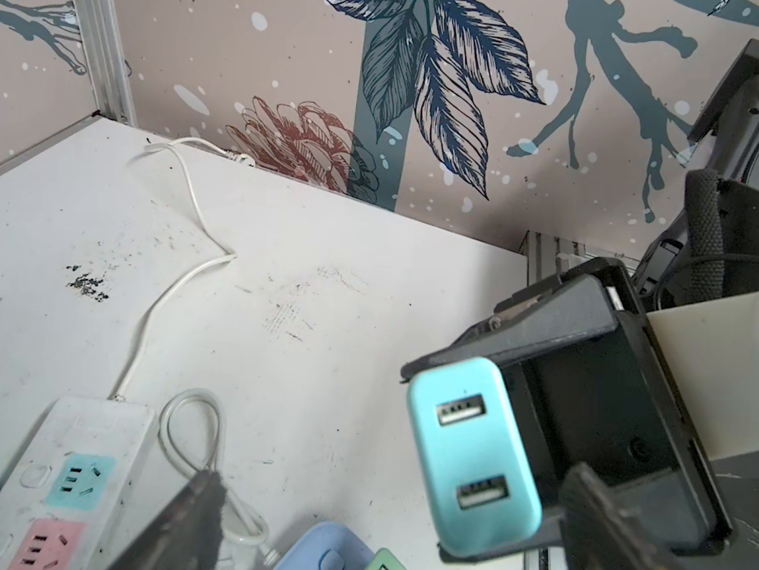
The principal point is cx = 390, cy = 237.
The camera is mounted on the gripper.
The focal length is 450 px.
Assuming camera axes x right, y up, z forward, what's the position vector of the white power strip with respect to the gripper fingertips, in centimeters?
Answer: (-23.3, -14.8, 19.4)
